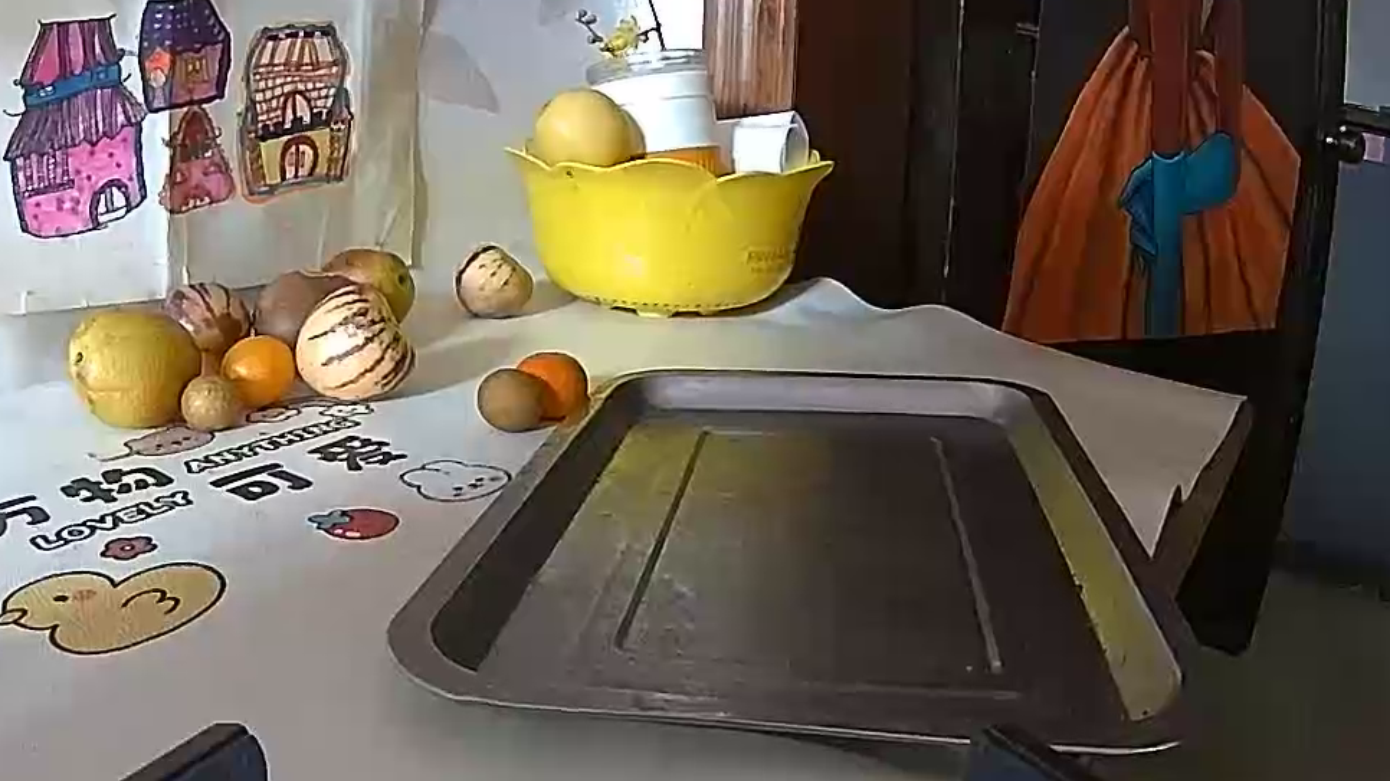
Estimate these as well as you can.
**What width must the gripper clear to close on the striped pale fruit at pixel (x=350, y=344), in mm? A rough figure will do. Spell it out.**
fifty-one millimetres

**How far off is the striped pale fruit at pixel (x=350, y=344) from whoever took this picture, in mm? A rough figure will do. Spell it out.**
four hundred seventy-four millimetres

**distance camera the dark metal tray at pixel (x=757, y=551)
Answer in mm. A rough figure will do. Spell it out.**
three hundred fifty-one millimetres

